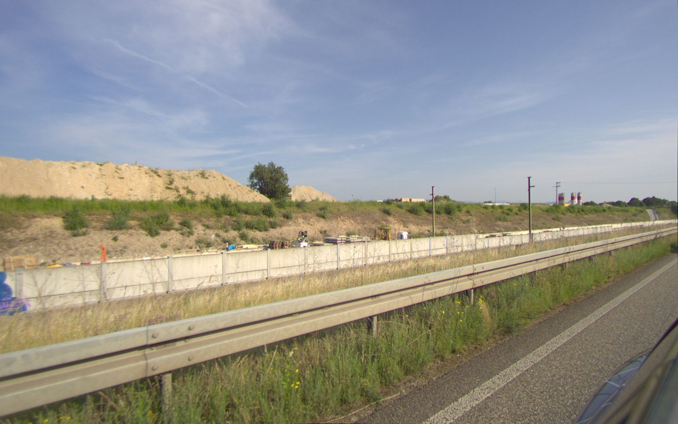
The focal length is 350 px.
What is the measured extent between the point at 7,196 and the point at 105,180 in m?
17.1

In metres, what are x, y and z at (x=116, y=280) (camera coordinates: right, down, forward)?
(-8.91, 2.85, 14.28)

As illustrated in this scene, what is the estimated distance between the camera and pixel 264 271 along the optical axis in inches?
736

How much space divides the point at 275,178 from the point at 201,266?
204 ft

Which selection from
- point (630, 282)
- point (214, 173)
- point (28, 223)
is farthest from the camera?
point (214, 173)

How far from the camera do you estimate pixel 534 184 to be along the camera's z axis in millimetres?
41201

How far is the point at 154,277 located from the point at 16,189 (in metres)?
45.4

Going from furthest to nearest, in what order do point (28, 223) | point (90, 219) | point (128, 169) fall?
1. point (128, 169)
2. point (90, 219)
3. point (28, 223)

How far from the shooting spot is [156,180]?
6014 centimetres

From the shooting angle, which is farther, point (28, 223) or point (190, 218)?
point (190, 218)

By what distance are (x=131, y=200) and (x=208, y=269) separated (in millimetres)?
35536

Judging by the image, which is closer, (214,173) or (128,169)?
(128,169)

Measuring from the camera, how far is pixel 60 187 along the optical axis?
49.7 meters

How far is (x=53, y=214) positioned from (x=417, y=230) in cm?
5478

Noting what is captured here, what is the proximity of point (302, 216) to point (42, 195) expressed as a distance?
35512 millimetres

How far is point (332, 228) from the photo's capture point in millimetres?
57038

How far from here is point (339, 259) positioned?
22.1 m

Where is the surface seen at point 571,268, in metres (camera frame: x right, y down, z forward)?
(4.69, 1.14, 6.94)

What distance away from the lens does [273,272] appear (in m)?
19.1

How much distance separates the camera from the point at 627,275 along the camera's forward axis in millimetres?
7971

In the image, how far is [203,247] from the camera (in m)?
41.7

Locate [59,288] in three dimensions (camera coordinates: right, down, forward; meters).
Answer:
(-10.29, 2.88, 13.11)

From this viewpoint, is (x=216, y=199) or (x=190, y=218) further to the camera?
(x=216, y=199)
